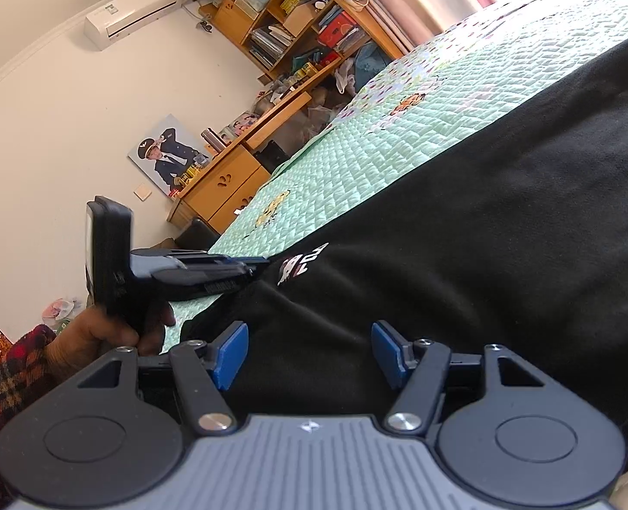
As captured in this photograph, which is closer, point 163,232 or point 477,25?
point 477,25

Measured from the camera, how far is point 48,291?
1360 millimetres

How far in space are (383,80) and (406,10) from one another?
1177 millimetres

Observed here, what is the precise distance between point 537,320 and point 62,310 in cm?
196.3

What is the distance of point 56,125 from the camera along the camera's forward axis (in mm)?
1440

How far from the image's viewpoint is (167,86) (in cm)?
187.2

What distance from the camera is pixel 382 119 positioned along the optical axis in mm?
513

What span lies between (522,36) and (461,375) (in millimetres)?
497

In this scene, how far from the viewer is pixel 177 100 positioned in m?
1.910

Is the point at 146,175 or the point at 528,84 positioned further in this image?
the point at 146,175

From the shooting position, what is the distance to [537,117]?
16.7 centimetres

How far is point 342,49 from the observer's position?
1825 millimetres

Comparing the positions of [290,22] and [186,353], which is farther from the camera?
[290,22]

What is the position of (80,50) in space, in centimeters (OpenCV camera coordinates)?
(-166.5, -144.9, 150.2)

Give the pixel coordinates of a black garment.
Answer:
(484, 237)

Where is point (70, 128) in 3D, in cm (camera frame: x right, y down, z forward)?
(-153.3, -79.0, 149.8)

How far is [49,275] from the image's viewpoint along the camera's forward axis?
54.13 inches

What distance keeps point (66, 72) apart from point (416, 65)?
2215mm
